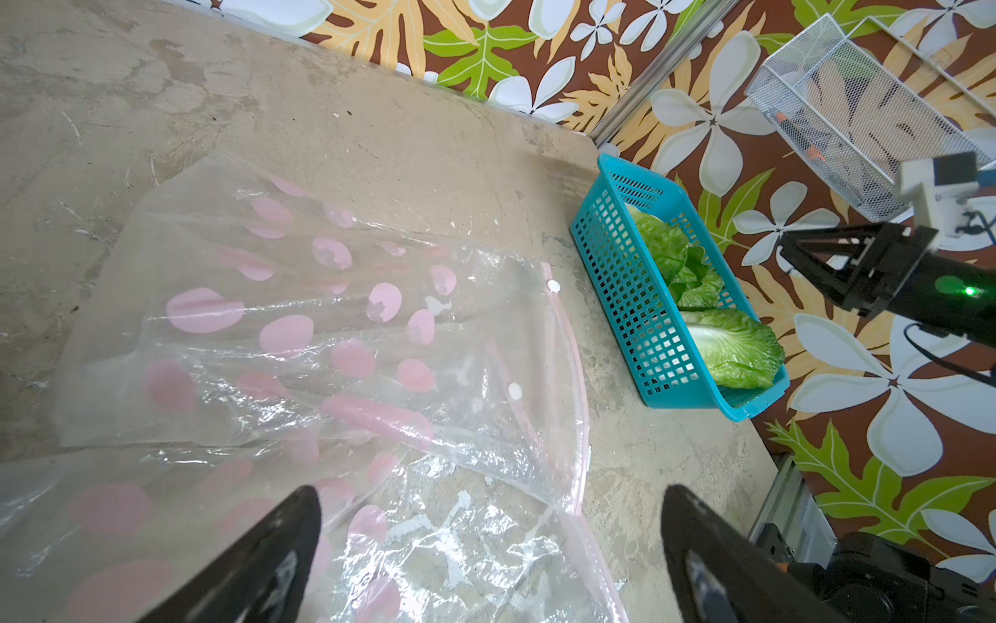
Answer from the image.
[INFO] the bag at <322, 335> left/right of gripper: Left
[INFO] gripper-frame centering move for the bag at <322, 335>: Left: 0.135 m; down: 0.052 m
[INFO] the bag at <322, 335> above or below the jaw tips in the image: Above
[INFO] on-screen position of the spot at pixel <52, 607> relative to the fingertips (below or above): Below
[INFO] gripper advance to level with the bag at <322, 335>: 0.171 m
